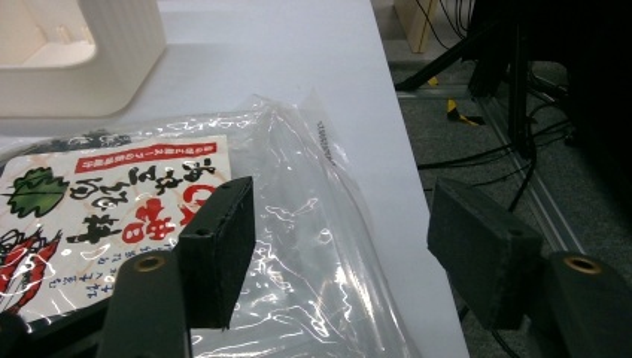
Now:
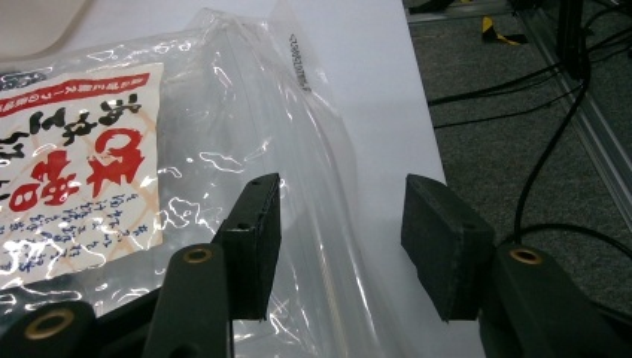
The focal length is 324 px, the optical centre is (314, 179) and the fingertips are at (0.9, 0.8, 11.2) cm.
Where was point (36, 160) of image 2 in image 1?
[137, 205]
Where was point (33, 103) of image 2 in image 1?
[130, 160]
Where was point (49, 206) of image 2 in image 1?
[153, 240]
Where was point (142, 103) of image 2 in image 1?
[215, 166]
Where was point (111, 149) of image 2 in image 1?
[197, 200]
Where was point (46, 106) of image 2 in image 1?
[141, 163]
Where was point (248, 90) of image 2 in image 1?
[294, 161]
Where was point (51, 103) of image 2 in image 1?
[144, 161]
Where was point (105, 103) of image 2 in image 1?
[185, 164]
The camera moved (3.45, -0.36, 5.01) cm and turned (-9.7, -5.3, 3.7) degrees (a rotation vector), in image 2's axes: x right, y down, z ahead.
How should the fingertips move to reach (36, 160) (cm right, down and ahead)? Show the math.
Match in image 1: (137, 205)
Lens distortion: small
Corrected for the turn = (137, 205) rotated by (9.7, 5.3, -3.7) degrees = (175, 160)
Shift in x = 175 - 36 = 139 px
Pixels from centre = 175 - 314 = -139 px
Depth = (focal length * move right - pixels from centre * move ahead) / shift = (324 * 3.45 - (-139) * 5.01) / 139 = (1117.8 - (-696.39)) / 139 = 1814.19 / 139 = 13.1 cm
Right of the camera: about -11.4 cm
Down from the camera: about -0.8 cm
From the fingertips = (right, down, depth) - fingertips = (-11.4, -0.8, 13.1) - (0.9, 0.8, 11.2) = (-12.3, -1.6, 1.9) cm
Is that point where the fingertips would close? no
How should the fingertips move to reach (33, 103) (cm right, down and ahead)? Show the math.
Match in image 1: (130, 160)
Lens distortion: small
Corrected for the turn = (130, 160) rotated by (9.7, 5.3, -3.7) degrees = (162, 117)
Shift in x = 162 - 33 = 129 px
Pixels from centre = 162 - 314 = -152 px
Depth = (focal length * move right - pixels from centre * move ahead) / shift = (324 * 3.45 - (-152) * 5.01) / 129 = (1117.8 - (-761.52)) / 129 = 1879.32 / 129 = 14.6 cm
Right of the camera: about -12.8 cm
Down from the camera: about -3.5 cm
From the fingertips = (right, down, depth) - fingertips = (-12.8, -3.5, 14.6) - (0.9, 0.8, 11.2) = (-13.7, -4.3, 3.4) cm
Is that point where the fingertips would close? no
